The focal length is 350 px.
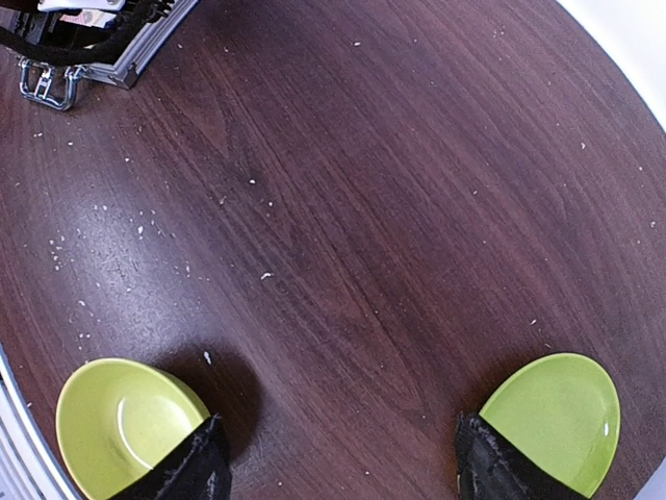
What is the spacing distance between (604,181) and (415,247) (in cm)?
20.2

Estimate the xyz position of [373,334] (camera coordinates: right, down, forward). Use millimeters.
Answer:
(23, 57, 226)

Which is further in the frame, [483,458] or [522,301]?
[522,301]

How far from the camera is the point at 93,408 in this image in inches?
7.02

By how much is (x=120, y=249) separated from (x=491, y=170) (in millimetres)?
287

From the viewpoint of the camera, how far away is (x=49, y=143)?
240 mm

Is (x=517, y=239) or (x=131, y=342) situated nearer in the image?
(x=131, y=342)

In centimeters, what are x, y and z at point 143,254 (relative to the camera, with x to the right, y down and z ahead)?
(-14.0, 0.5, 22.7)

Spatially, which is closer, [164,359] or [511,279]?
[164,359]

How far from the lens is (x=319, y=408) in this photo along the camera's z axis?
215 millimetres

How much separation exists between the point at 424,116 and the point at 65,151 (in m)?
0.309

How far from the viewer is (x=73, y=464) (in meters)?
0.151

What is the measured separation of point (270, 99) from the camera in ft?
0.832

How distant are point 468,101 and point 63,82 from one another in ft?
1.259

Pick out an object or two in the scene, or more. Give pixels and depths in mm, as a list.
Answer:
- smooth lime-green bowl (114, 427): 193 mm
- lime-green plate (556, 417): 215 mm

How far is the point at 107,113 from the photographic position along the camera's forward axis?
247 mm

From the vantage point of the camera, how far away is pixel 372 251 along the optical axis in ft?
0.773

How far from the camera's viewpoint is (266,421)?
212 mm
